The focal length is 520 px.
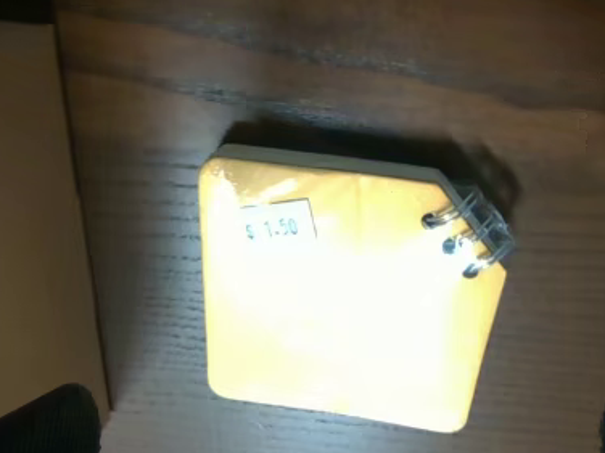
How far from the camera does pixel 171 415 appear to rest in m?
0.188

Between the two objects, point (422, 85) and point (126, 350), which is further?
point (126, 350)

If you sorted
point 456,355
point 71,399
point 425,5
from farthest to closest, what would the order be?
point 456,355 → point 425,5 → point 71,399

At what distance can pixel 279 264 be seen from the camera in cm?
14.0

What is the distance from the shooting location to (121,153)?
14.6 cm

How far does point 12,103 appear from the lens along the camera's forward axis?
12.2cm

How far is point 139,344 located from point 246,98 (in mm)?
92

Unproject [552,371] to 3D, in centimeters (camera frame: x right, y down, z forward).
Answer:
(7.8, 4.6, 15.6)

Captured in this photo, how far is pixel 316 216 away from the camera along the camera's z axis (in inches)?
5.20

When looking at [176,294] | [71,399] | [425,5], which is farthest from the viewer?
[176,294]

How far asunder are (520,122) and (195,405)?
14.0 centimetres

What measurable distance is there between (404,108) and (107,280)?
10.4 centimetres

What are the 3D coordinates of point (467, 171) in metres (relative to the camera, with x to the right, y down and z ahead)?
(0.043, -0.014, 0.133)

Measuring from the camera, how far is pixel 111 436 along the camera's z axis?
0.650ft

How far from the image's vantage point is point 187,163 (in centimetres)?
14.4

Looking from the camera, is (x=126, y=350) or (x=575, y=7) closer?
(x=575, y=7)

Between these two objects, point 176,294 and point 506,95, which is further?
point 176,294

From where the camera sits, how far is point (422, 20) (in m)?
0.119

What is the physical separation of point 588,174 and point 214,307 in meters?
0.107

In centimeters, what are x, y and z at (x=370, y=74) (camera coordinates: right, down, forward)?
(1.7, -3.7, 12.6)

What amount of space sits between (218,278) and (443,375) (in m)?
0.069

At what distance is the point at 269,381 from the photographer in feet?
0.525

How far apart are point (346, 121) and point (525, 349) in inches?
3.50
